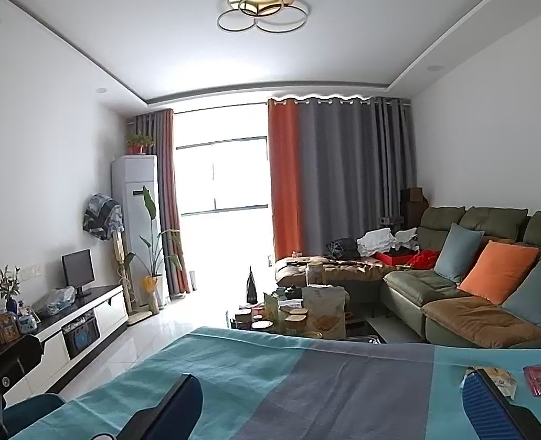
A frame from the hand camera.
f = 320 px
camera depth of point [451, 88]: 2.6 m
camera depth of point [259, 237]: 3.9 m
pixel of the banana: Not in view
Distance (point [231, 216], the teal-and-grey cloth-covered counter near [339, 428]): 3.7 m
